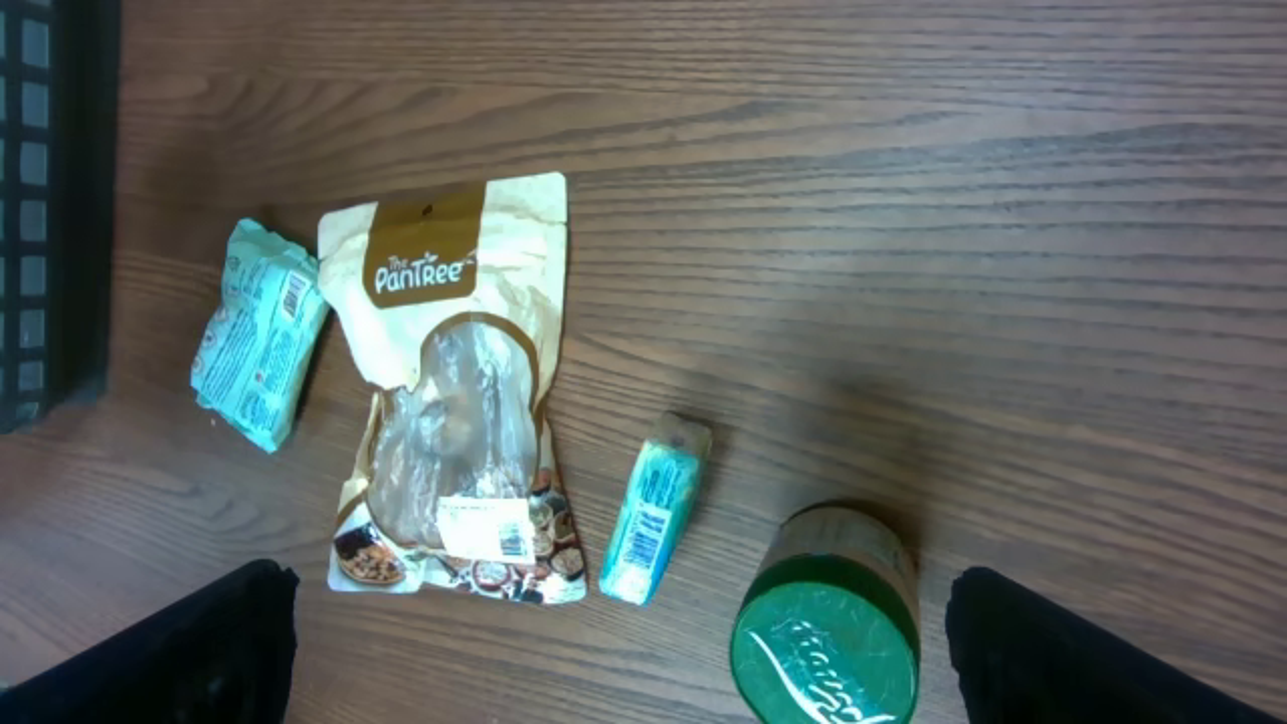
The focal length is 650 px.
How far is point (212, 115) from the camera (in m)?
0.422
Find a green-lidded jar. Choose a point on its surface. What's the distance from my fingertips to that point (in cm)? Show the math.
Where the fingertips would meet: at (635, 597), depth ≈ 9.5 cm
Green-lidded jar: at (825, 652), depth ≈ 22.1 cm
Forward = object depth - fingertip depth = 22.1 - 9.5 = 12.6 cm
Right of the fingertips ≈ 6.4 cm
Down from the fingertips ≈ 6.5 cm
Straight-line distance = √(forward² + right² + down²) = √(12.6² + 6.4² + 6.5²) = 15.6 cm
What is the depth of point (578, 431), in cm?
34.7
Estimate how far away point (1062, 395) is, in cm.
26.1
